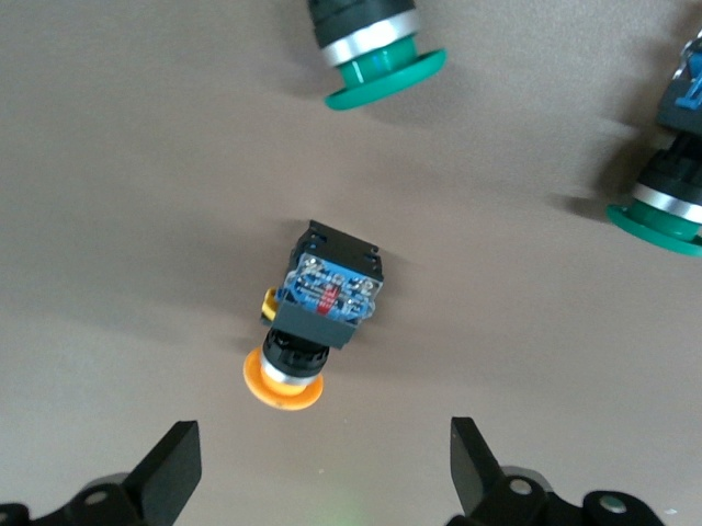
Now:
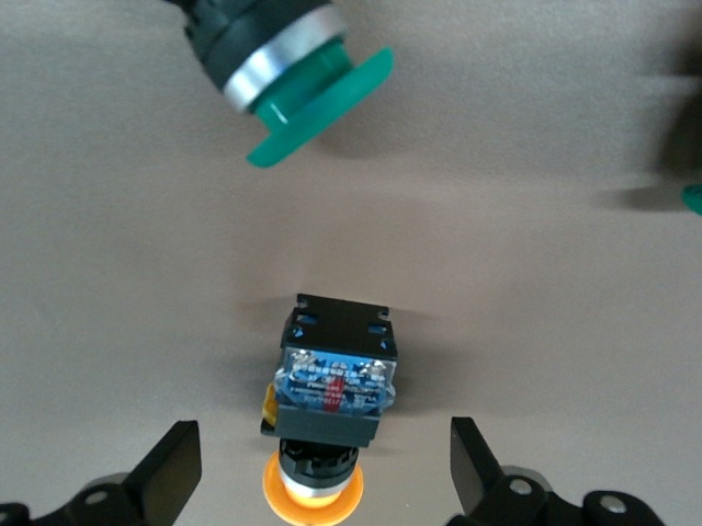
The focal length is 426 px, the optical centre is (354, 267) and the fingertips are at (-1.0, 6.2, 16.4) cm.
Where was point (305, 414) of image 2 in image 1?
[301, 312]
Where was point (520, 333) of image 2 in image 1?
[470, 290]
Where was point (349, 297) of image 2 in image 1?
[350, 232]
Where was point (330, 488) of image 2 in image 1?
[300, 378]
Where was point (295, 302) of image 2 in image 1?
[308, 225]
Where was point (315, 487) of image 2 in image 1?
[290, 374]
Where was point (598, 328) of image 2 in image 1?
[527, 298]
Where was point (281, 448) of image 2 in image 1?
[269, 340]
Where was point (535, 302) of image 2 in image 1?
[487, 268]
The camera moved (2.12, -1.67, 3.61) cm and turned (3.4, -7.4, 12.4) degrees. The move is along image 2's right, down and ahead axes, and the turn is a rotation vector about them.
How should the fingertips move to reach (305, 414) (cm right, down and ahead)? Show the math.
Match in image 1: (301, 312)
Lens distortion: small
With the camera's turn undone = (301, 312) rotated by (-3.4, 7.4, -12.4) degrees = (369, 342)
Shift in y = 342 - 414 = -72 px
Pixels from centre = 342 - 267 = 75 px
Depth = (focal length * move down - pixels from centre * move ahead) / shift = (426 * (-1.67) - 75 * 3.61) / (-72) = (-711.42 - 270.75) / (-72) = -982.17 / (-72) = 13.6 cm
Right of the camera = (x - centre x) * depth / focal length = (305 - 354) * 13.6 / 426 = -1.6 cm
Down from the camera = (y - centre y) * depth / focal length = (414 - 267) * 13.6 / 426 = 4.7 cm
Offset = (right, down, depth) - fingertips = (-1.6, 4.7, 13.6) - (-1.0, 6.2, 16.4) = (-0.6, -1.5, -2.8) cm
Is that point where the fingertips would close? maybe
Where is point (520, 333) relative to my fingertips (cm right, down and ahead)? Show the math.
Match in image 1: (470, 290)
Lens distortion: small
With the camera's turn undone = (470, 290) rotated by (-3.4, 7.4, -12.4) degrees = (537, 284)
Shift in y = 284 - 333 = -49 px
Pixels from centre = 284 - 267 = 17 px
Depth = (focal length * move down - pixels from centre * move ahead) / shift = (426 * (-1.67) - 17 * 3.61) / (-49) = (-711.42 - 61.37) / (-49) = -772.79 / (-49) = 15.8 cm
Right of the camera = (x - centre x) * depth / focal length = (520 - 354) * 15.8 / 426 = 6.2 cm
Down from the camera = (y - centre y) * depth / focal length = (333 - 267) * 15.8 / 426 = 2.4 cm
Offset = (right, down, depth) - fingertips = (6.2, 2.4, 15.8) - (-1.0, 6.2, 16.4) = (7.2, -3.8, -0.6) cm
Is that point where the fingertips would close? no
